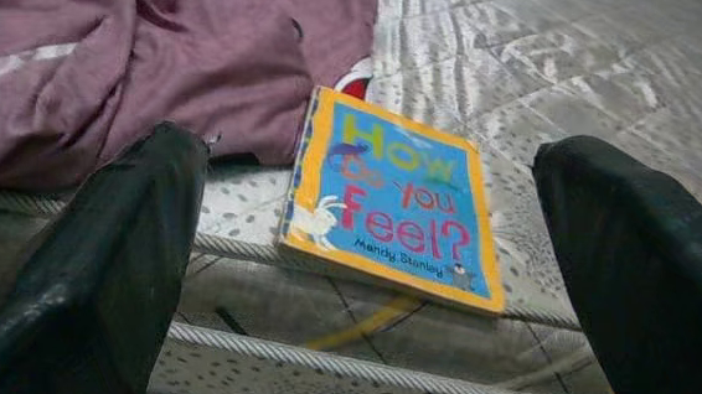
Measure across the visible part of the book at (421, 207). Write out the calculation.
Real size: about 16.5 cm
Edges: (296, 163), (490, 232)
Apparent size = sqrt((490 - 296)^2 + (232 - 163)^2) = 206 px
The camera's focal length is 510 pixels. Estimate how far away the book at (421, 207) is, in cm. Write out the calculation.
Depth = focal length * real size / apparent size = 510 * 16.5 / 206 = 40.8 cm
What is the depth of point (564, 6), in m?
0.842
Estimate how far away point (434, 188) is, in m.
0.420
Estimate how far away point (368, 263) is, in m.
0.335
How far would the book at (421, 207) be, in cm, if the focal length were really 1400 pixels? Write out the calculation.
Depth = focal length * real size / apparent size = 1400 * 16.5 / 206 = 112.1 cm
